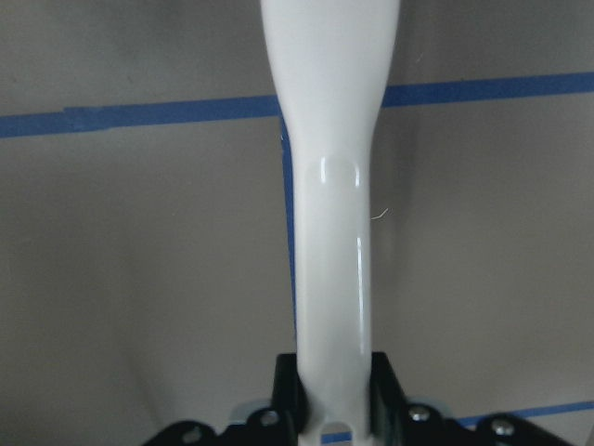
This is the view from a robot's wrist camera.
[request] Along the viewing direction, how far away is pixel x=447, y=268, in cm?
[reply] Close to 26 centimeters.
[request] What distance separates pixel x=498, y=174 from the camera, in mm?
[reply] 230 millimeters.
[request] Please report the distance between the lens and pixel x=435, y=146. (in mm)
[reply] 219 millimeters.
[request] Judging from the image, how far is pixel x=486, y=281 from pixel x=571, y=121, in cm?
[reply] Just about 10 centimeters.
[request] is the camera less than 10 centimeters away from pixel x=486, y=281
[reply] no
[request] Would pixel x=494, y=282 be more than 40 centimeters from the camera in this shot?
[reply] no
